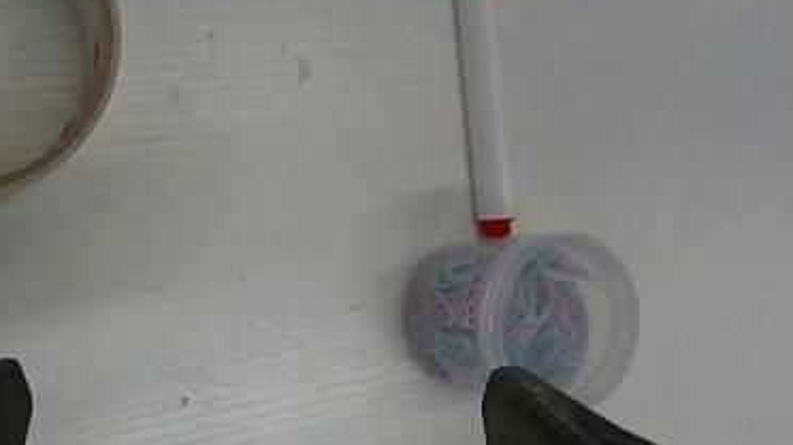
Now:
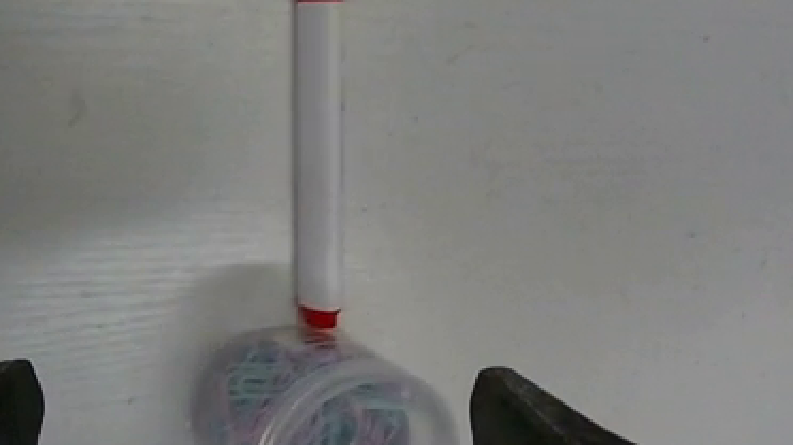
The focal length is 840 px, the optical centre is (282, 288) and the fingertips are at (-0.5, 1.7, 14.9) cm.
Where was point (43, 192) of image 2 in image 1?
[279, 137]
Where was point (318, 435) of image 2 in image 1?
[522, 302]
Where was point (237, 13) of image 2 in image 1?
out of view
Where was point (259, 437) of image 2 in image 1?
[476, 304]
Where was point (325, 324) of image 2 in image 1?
[502, 232]
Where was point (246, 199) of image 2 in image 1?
[427, 136]
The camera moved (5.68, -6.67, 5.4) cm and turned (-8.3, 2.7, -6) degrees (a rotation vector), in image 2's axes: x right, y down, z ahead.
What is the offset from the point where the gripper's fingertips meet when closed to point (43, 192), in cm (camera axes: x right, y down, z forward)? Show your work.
Match in image 1: (279, 137)
Lens distortion: small
Corrected for the turn = (279, 137) rotated by (8.3, -2.7, 6) degrees = (261, 6)
Shift in x = 261 - 43 = 218 px
Pixels from centre = 261 - 282 = -21 px
Depth = (focal length × move right - pixels from centre × move ahead) / shift = (840 × 5.68 - (-21) × 5.4) / 218 = (4771.2 - (-113.4)) / 218 = 4884.6 / 218 = 22.4 cm
Right of the camera = (x - centre x) × depth / focal length = (43 - 282) × 22.4 / 840 = -6.4 cm
Down from the camera = (y - centre y) × depth / focal length = (192 - 288) × 22.4 / 840 = -2.6 cm
From the fingertips = (right, down, depth) - fingertips = (-6.4, -2.6, 22.4) - (-0.5, 1.7, 14.9) = (-5.9, -4.3, 7.5) cm
If I closed now, would that point be between the fingertips? no
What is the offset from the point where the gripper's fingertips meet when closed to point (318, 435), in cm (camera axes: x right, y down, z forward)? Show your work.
Match in image 1: (522, 302)
Lens distortion: small
Corrected for the turn = (522, 302) rotated by (8.3, -2.7, 6) degrees = (485, 203)
Shift in y = 203 - 435 = -232 px
Pixels from centre = 203 - 288 = -85 px
Depth = (focal length × move down - pixels from centre × move ahead) / shift = (840 × (-6.67) - (-85) × 5.4) / (-232) = (-5602.8 - (-459)) / (-232) = -5143.8 / (-232) = 22.2 cm
Right of the camera = (x - centre x) × depth / focal length = (318 - 282) × 22.2 / 840 = 1.0 cm
Down from the camera = (y - centre y) × depth / focal length = (435 - 288) × 22.2 / 840 = 3.9 cm
From the fingertips = (right, down, depth) - fingertips = (1.0, 3.9, 22.2) - (-0.5, 1.7, 14.9) = (1.5, 2.2, 7.3) cm
If I closed now, would that point be between the fingertips? no
